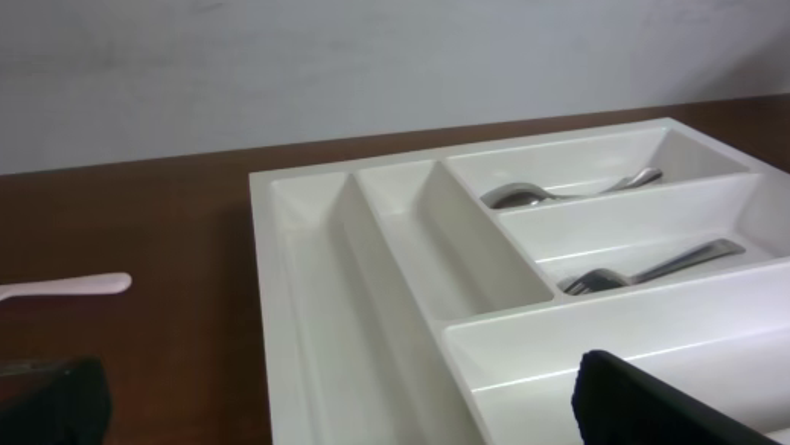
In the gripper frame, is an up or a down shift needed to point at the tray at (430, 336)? down
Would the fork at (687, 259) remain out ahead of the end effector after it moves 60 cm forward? nope
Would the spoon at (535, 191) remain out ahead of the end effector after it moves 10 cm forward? yep
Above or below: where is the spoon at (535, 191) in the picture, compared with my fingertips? above
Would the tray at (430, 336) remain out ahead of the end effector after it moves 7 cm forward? yep
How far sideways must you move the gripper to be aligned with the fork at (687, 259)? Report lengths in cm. right by 26.9 cm
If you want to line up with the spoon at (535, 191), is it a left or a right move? right
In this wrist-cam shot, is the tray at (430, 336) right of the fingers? yep
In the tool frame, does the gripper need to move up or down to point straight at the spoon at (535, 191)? down
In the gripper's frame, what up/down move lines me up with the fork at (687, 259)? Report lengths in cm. down by 13.6 cm
